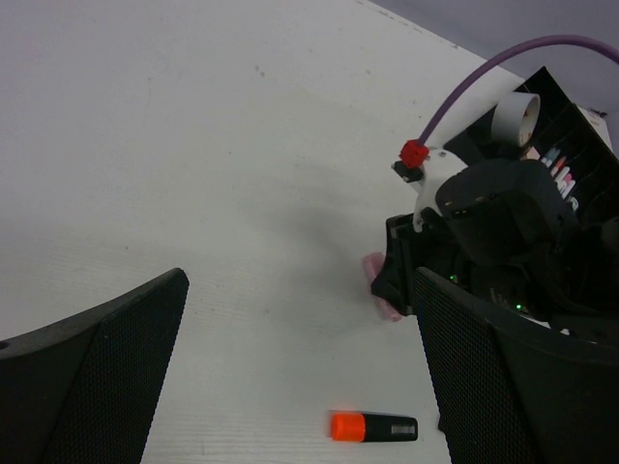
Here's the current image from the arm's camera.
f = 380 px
If we only count the gripper's forward direction, how far is the orange-ended highlighter located at (349, 425) from the fingertips? Round it.
roughly 3 cm
With respect to the gripper, is the orange-ended highlighter located at (349, 425) located on the left or on the right?
right
